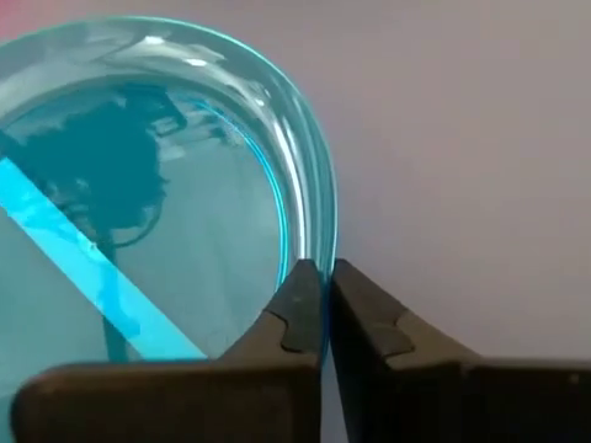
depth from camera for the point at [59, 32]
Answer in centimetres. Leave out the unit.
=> 13.9
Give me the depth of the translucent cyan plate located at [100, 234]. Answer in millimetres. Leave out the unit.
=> 131
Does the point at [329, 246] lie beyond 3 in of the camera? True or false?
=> true
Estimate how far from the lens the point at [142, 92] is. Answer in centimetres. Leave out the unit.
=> 13.9
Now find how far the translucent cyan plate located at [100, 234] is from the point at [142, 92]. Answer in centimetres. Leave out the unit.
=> 5.2
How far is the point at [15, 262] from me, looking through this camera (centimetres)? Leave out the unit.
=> 12.9
